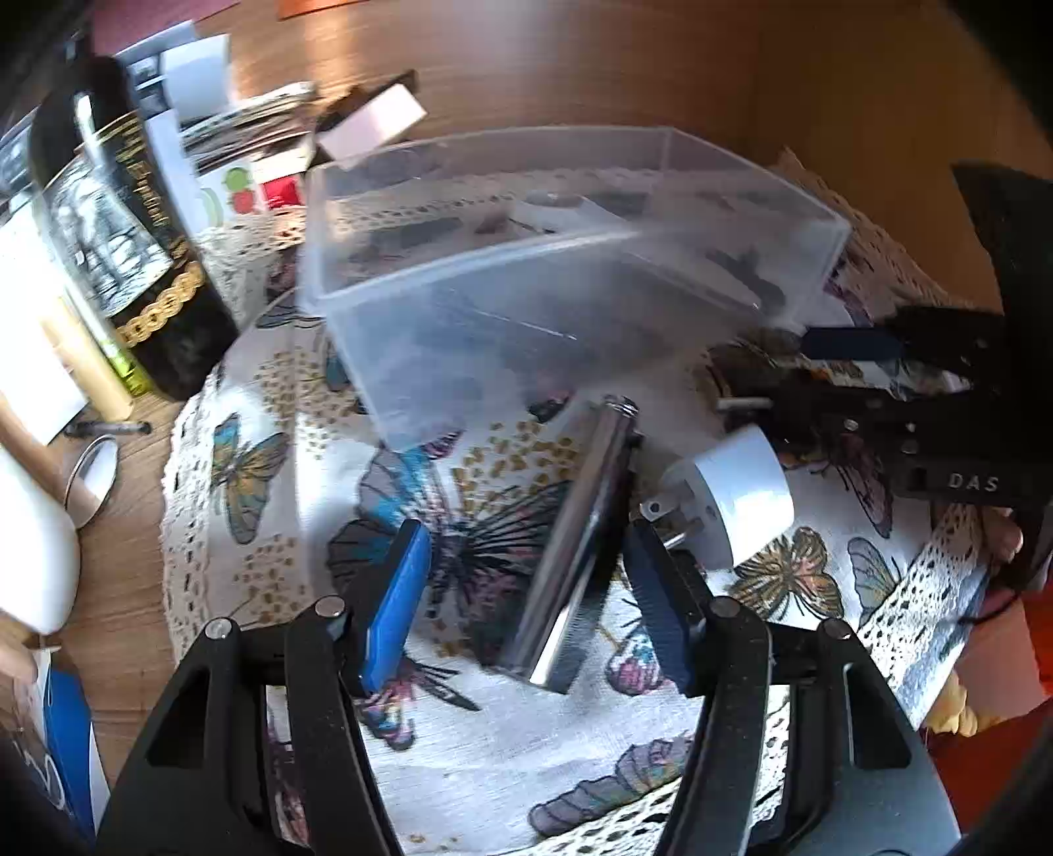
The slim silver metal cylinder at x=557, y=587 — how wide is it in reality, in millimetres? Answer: 15 mm.
